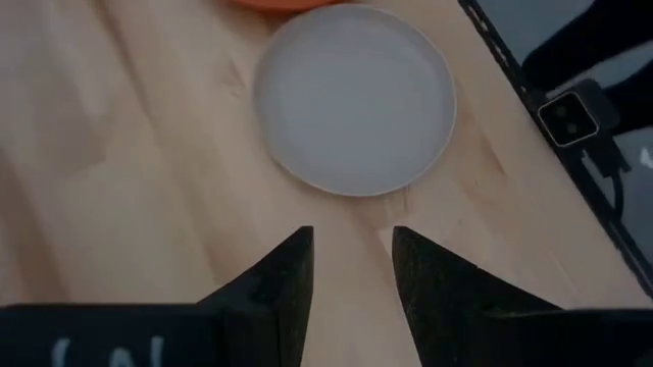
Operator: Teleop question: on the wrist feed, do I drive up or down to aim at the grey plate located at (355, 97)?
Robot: up
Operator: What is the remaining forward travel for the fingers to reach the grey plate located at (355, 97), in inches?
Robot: approximately 9.4 in
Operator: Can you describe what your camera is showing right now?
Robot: My dark gripper fingers are over a light wooden surface with a pale round plate on it, part of an orange object at the top edge, and a small dark device with a cable on the right.
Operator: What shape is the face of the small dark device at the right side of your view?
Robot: It is square with rounded corners.
